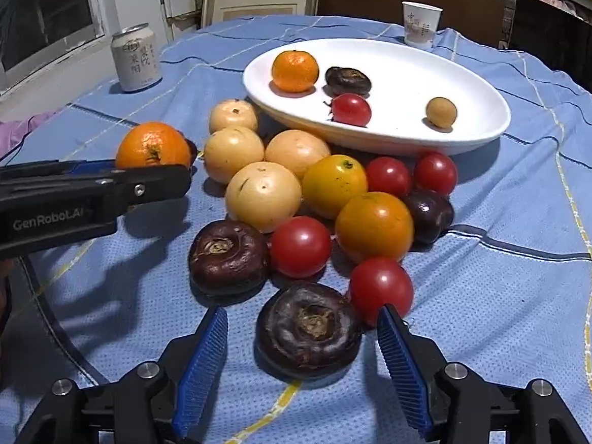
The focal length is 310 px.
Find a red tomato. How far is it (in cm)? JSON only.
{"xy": [301, 240], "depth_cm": 14.4}
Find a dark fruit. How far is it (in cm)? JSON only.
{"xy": [307, 329], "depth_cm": 11.7}
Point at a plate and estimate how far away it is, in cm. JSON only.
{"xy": [406, 75], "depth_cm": 32.6}
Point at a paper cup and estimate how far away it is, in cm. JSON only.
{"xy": [420, 16], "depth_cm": 42.4}
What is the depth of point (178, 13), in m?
1.264
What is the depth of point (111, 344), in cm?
12.5
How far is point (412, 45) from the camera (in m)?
0.478
